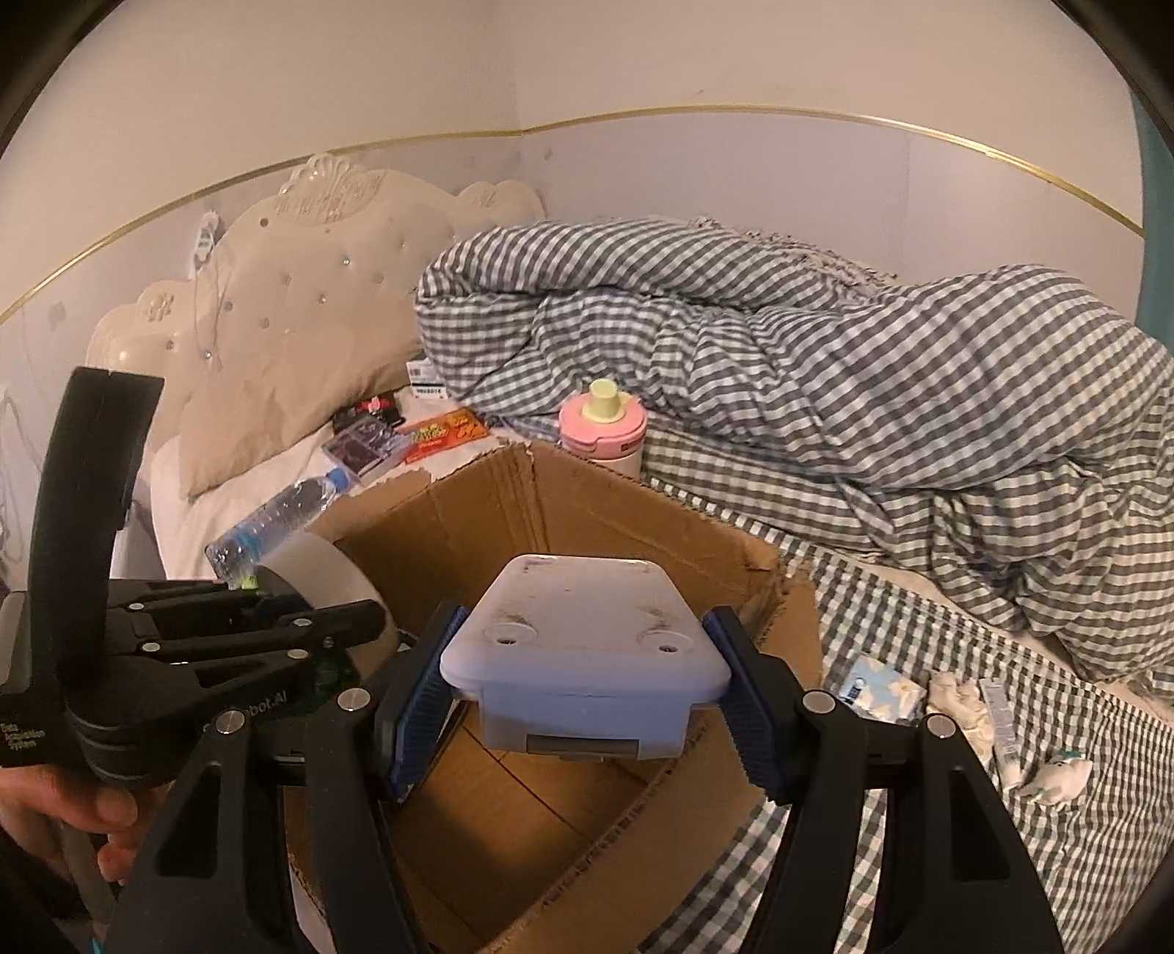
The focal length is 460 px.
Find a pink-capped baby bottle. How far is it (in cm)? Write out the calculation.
Position in the image: (605, 422)
Edges: (562, 405), (643, 437)
Size in the image = sqrt((643 - 562)^2 + (437 - 405)^2) = 87 px
Physical size: about 8.5 cm
Depth = focal length * physical size / size in the image = 460 * 8.5 / 87 = 44.9 cm
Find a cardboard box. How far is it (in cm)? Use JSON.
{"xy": [515, 853], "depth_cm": 22.5}
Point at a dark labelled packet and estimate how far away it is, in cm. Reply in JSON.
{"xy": [381, 405], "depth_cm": 72.1}
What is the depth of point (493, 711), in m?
0.088
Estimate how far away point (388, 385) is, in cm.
77.6
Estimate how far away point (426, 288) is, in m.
0.538
